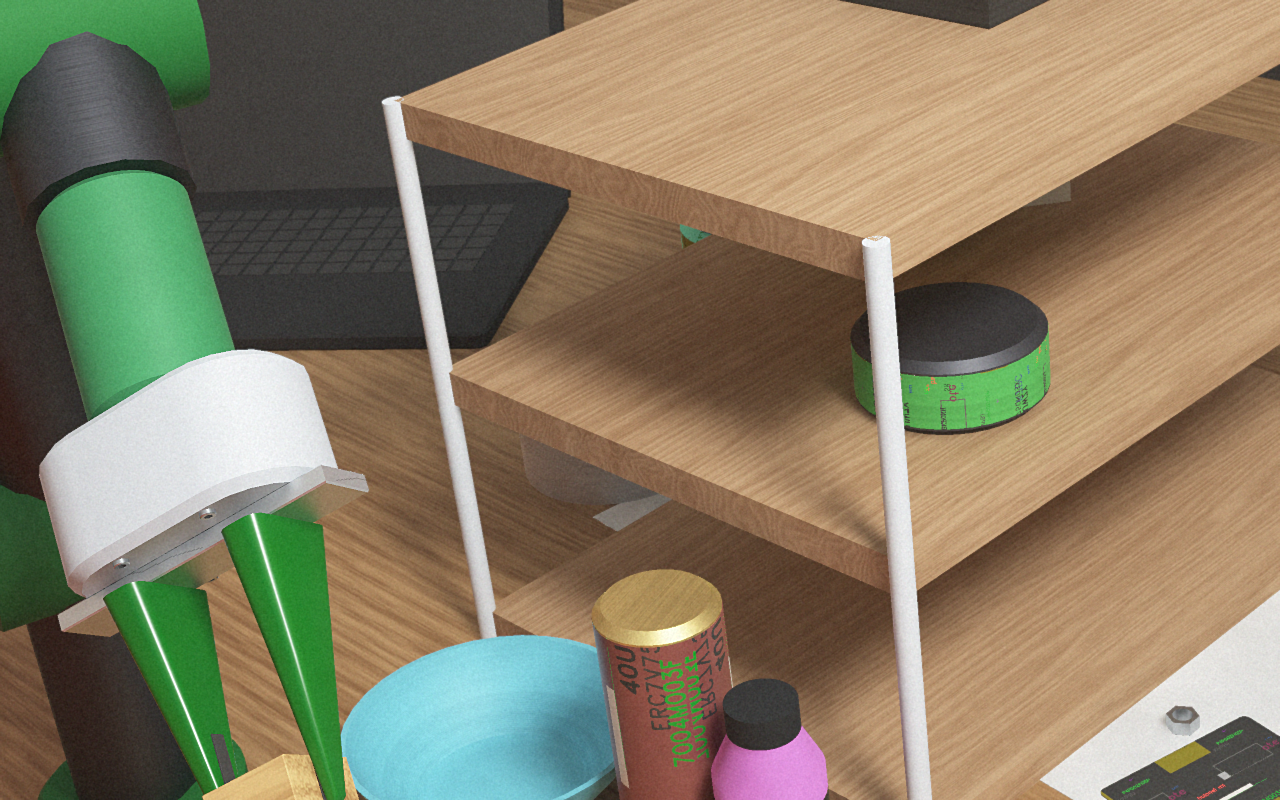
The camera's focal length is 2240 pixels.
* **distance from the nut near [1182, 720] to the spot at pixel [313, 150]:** 87.3 centimeters
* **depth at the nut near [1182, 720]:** 100.4 centimeters
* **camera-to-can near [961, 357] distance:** 93.3 centimeters
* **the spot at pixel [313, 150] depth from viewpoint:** 165.2 centimeters
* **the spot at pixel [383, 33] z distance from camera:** 162.7 centimeters
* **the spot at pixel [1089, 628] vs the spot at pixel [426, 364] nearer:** the spot at pixel [1089, 628]
